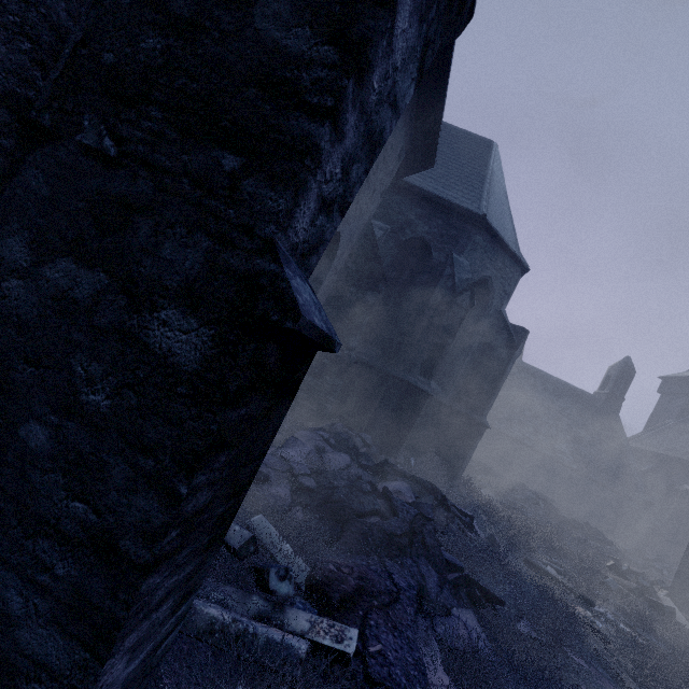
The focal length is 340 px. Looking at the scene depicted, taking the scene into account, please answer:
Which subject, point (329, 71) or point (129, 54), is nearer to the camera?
point (329, 71)

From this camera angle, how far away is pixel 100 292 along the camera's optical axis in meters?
1.24

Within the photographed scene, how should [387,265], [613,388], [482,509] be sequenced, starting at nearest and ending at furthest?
[482,509] < [387,265] < [613,388]

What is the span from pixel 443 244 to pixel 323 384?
5699mm

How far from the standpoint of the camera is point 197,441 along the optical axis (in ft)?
3.69

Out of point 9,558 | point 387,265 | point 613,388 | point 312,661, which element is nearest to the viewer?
point 9,558

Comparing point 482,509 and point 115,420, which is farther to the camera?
point 482,509

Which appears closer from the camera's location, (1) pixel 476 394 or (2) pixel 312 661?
(2) pixel 312 661

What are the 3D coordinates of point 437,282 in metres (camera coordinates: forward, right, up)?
(9.99, 2.70, 1.80)

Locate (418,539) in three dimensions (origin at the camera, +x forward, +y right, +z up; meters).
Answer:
(3.76, 0.81, -2.13)

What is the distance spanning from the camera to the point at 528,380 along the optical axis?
27.3 meters

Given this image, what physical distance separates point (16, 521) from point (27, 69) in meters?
1.66

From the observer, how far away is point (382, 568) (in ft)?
10.4

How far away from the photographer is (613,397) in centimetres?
2708

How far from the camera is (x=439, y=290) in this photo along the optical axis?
9.62m

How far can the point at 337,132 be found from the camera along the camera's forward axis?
1.30m

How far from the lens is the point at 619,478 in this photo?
2162 centimetres

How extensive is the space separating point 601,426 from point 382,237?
2511cm

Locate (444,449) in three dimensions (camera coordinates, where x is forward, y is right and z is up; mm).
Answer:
(10633, 3074, -3240)

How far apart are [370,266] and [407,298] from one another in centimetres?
286

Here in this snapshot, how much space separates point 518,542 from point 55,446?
29.5 ft

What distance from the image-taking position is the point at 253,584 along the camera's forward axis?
244 centimetres

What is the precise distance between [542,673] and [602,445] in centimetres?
2662
